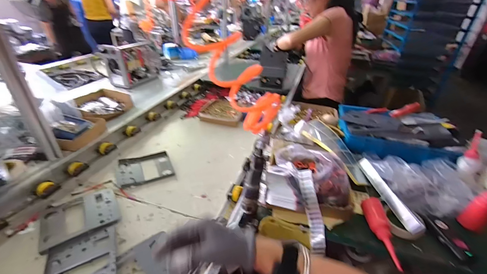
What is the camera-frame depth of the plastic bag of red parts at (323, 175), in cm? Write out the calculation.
Edges: (273, 170), (345, 170)
Real size across the line of sight ≈ 19.9 cm
Apparent size = 345 - 273 = 72 px
Focal length ≈ 230 px
Depth = focal length * real size / apparent size = 230 * 19.9 / 72 = 63.6 cm
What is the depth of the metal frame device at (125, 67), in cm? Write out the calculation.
Edges: (98, 55), (159, 55)
Real size across the line of sight ≈ 36.7 cm
Apparent size = 159 - 98 = 61 px
Depth = focal length * real size / apparent size = 230 * 36.7 / 61 = 138.4 cm
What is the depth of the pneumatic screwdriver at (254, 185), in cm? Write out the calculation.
Edges: (264, 132), (248, 224)
Real size across the line of sight ≈ 23.2 cm
Apparent size = sqrt((264 - 248)^2 + (224 - 132)^2) = 93 px
Depth = focal length * real size / apparent size = 230 * 23.2 / 93 = 57.4 cm
